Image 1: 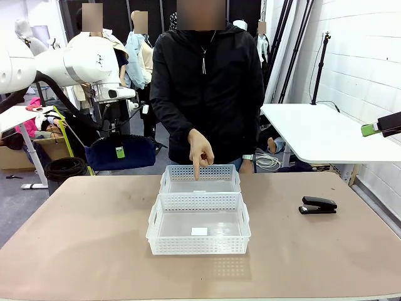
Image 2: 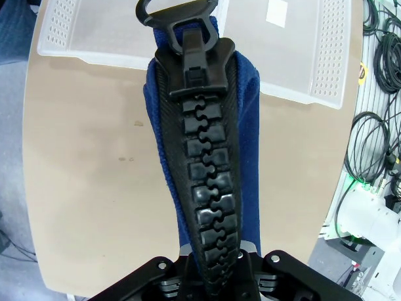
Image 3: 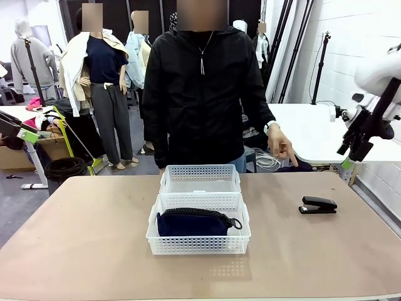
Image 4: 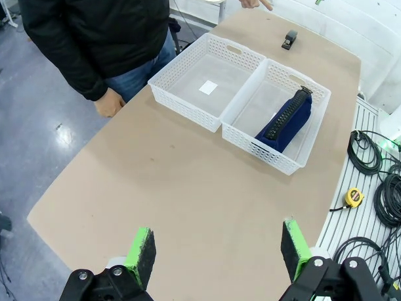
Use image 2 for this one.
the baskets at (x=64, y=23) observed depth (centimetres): 24.7
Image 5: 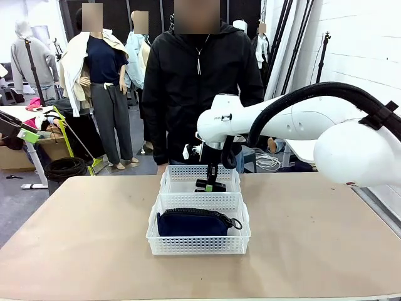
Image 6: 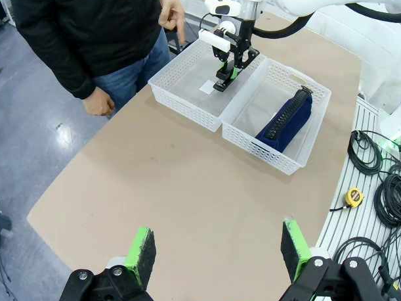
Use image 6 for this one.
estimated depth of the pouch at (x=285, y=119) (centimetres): 51.4
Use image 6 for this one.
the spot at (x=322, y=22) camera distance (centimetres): 141.5
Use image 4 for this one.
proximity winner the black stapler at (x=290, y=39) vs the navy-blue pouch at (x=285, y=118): navy-blue pouch
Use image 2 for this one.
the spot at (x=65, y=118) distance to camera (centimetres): 31.0
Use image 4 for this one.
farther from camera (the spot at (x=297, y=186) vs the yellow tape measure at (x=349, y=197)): yellow tape measure at (x=349, y=197)
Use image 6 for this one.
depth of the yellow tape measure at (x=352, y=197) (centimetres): 63.7
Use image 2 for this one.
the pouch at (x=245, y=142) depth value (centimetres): 12.9
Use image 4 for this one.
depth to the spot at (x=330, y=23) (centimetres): 151.9
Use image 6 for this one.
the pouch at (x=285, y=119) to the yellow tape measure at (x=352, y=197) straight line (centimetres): 38.4
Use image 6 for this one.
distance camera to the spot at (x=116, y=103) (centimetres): 84.4
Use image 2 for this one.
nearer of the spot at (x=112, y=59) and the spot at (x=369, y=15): spot at (x=112, y=59)
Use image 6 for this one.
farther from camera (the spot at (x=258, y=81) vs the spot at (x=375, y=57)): spot at (x=375, y=57)
